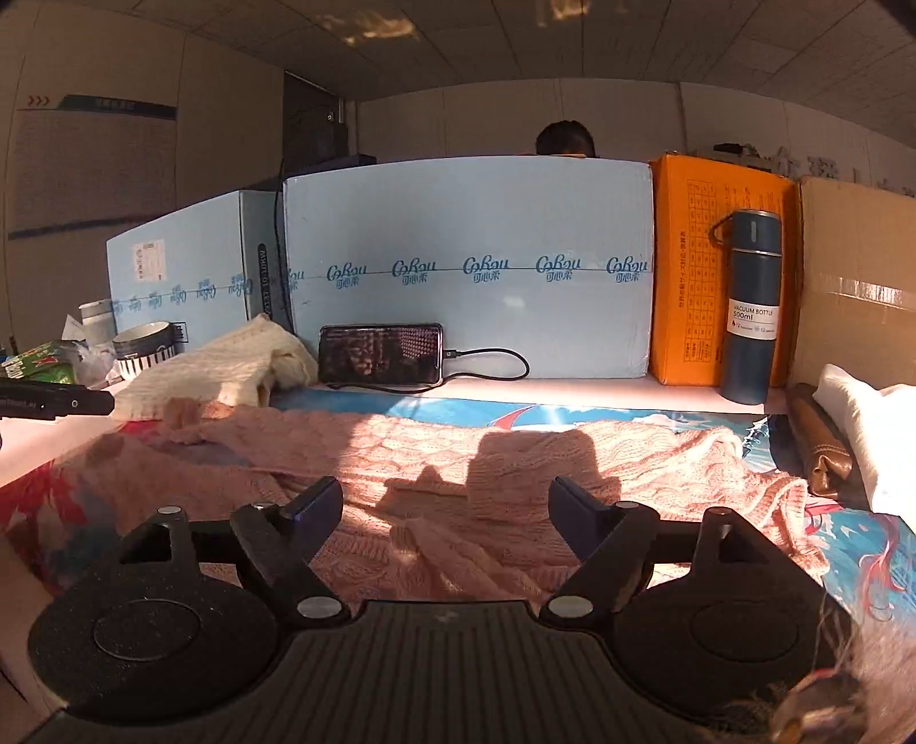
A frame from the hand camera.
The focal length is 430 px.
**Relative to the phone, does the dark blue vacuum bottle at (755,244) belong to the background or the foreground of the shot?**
the foreground

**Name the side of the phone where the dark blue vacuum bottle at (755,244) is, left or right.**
right

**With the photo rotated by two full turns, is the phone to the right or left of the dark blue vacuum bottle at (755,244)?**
left

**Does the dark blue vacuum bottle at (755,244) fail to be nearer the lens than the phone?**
no

